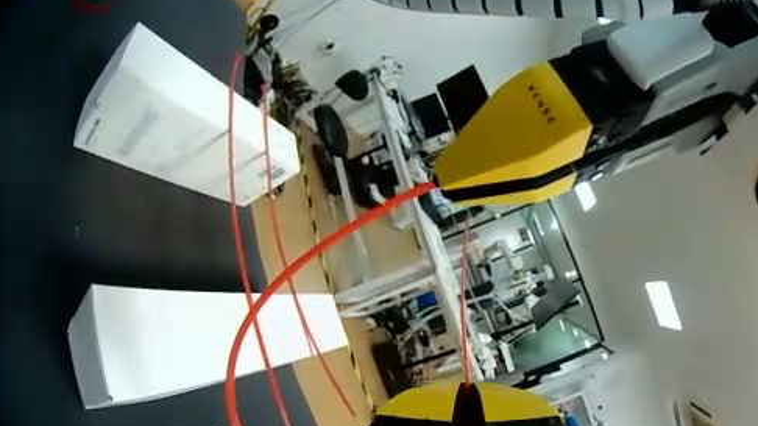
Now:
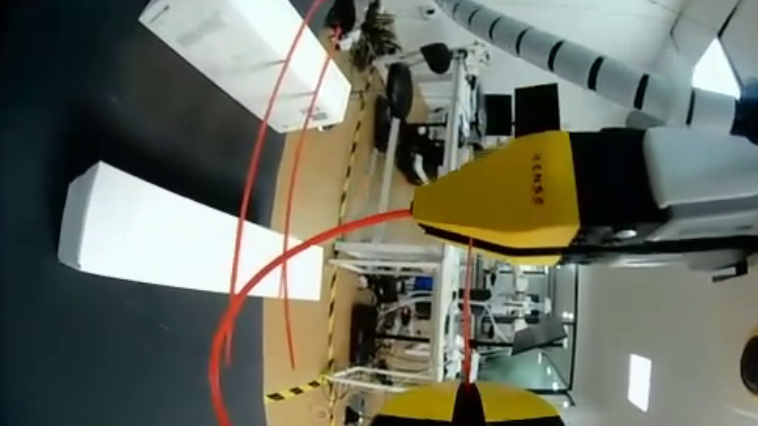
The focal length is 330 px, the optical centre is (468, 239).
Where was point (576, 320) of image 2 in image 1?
[580, 275]
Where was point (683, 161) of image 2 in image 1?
[650, 45]
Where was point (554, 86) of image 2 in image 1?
[472, 67]
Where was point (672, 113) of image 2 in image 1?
[628, 10]
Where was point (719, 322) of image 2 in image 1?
[714, 219]
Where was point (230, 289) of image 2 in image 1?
[265, 364]
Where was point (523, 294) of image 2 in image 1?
[522, 271]
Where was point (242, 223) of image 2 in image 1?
[251, 301]
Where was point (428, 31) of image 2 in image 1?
[335, 65]
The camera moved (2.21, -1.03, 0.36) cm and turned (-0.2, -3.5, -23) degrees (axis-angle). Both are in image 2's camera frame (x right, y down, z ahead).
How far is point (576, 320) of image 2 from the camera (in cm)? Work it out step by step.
Match in image 1: (580, 275)
Lens distortion: small
Without the rotation = (580, 275) rotated by (0.2, 3.5, 23) degrees = (579, 320)
Parallax in x = 579 - 576 = 3 px, too small to triangulate
Estimated depth: about 548.0 cm
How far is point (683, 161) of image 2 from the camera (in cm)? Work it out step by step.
Match in image 1: (650, 45)
Lens distortion: too large to triangulate
Estimated depth: about 6.3 cm
